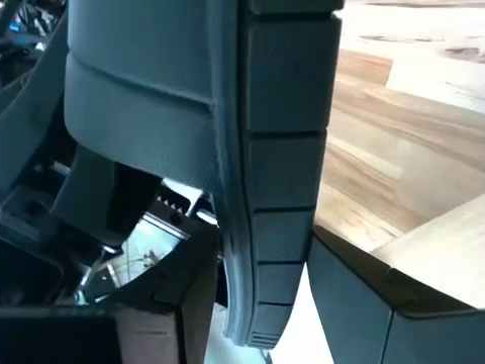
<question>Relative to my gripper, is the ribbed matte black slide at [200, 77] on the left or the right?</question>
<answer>Left.</answer>
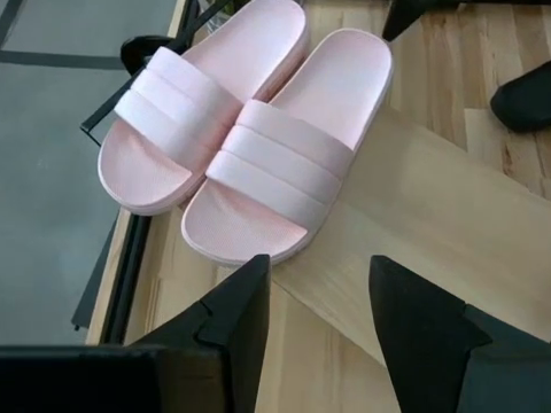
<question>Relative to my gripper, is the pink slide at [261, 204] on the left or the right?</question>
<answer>Left.</answer>
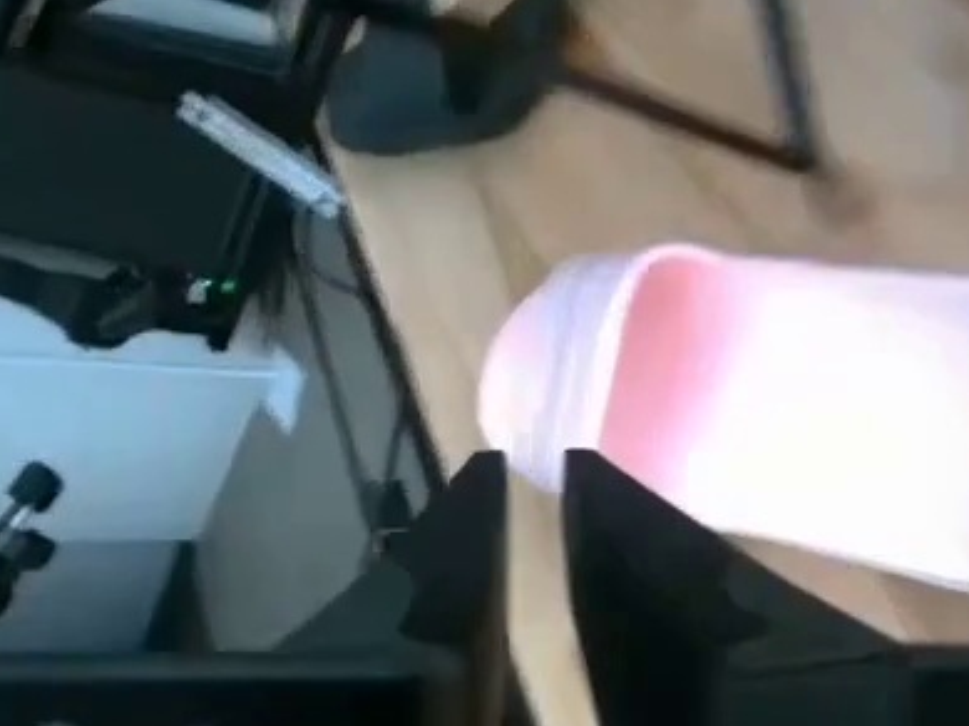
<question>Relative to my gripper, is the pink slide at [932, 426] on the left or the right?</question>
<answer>Right.</answer>
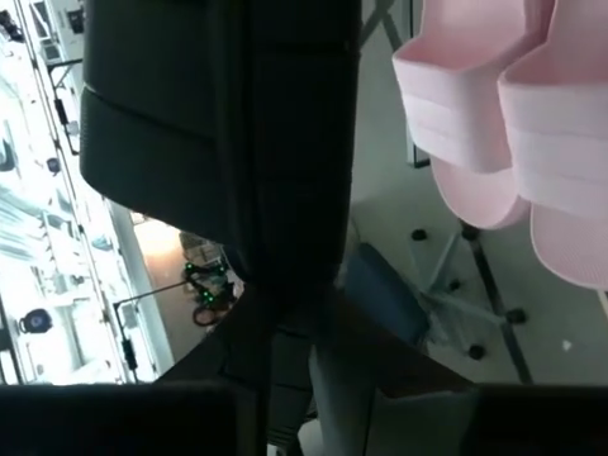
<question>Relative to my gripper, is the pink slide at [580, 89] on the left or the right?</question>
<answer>Right.</answer>
